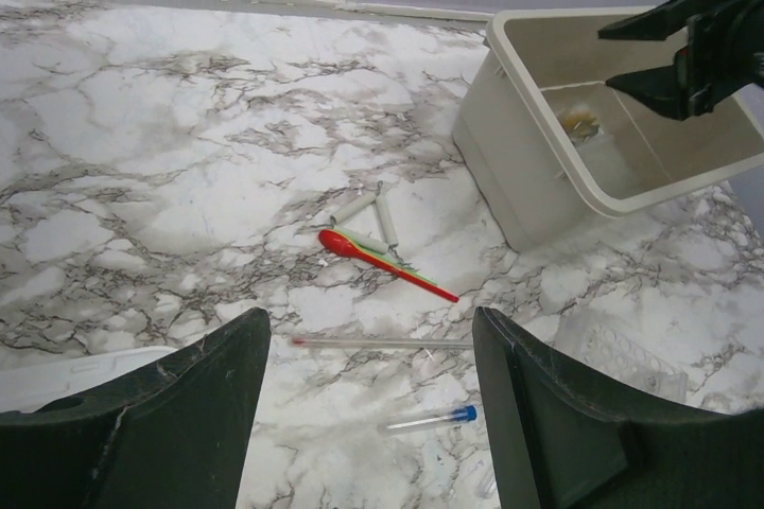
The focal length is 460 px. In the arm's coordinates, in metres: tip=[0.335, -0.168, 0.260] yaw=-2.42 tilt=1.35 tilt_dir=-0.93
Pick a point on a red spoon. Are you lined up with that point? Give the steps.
Red spoon: pixel (336, 243)
Going straight down, the gripper lands at: (283, 418)
Error right in the picture ~ 0.031 m
Error up in the picture ~ 0.151 m
Picture right, in the arm's axes = (cos(yaw), sin(yaw)) = (cos(-2.42), sin(-2.42)) = (-0.751, -0.661)
Picture up, in the arm's axes = (-sin(yaw), cos(yaw)) = (0.661, -0.751)
Move = error right * picture right + error up * picture up = 0.031 * (-0.751, -0.661) + 0.151 * (0.661, -0.751) = (0.077, -0.134) m
Goal = tip + move = (0.335, -0.168) + (0.077, -0.134) = (0.412, -0.302) m
Distance to move = sqrt(0.077**2 + (-0.134)**2) = 0.155 m
Lined up (within 0.02 m)? 0.155 >= 0.02, so no
